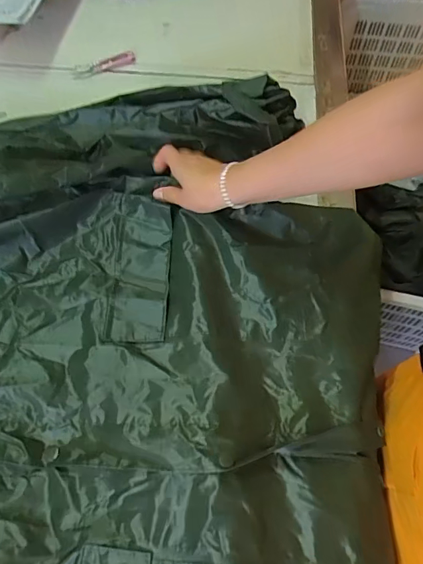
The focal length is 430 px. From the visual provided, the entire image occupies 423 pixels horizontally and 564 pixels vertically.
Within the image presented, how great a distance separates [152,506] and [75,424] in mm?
112

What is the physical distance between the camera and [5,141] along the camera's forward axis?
54.7cm

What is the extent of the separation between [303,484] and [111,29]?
756mm

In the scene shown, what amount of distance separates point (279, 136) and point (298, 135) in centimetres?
13.7

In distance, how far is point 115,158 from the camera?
1.876 feet

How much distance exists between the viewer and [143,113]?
0.573m

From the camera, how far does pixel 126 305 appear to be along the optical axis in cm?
47.7

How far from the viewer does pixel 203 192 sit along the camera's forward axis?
18.96 inches

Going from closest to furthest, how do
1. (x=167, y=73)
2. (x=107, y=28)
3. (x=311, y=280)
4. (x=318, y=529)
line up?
(x=318, y=529), (x=311, y=280), (x=167, y=73), (x=107, y=28)

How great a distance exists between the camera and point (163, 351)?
0.455m

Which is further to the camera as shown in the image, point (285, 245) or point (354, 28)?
point (354, 28)

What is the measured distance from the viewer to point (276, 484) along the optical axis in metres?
0.394

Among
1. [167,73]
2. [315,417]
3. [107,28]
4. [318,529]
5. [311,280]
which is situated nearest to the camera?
[318,529]

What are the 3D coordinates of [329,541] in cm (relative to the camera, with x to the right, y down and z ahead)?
(10.1, 22.4, 37.2)

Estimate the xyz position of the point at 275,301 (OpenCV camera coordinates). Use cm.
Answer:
(7.0, 2.1, 47.0)

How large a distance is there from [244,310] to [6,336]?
10.30 inches

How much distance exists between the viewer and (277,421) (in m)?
0.423

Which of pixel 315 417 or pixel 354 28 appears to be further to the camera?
pixel 354 28

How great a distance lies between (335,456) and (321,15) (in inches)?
32.02

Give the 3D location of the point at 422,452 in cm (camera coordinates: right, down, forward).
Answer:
(19.9, 16.1, 40.9)

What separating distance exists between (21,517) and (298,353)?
0.999 feet

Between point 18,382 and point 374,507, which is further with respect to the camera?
point 18,382

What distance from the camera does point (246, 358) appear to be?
448 millimetres
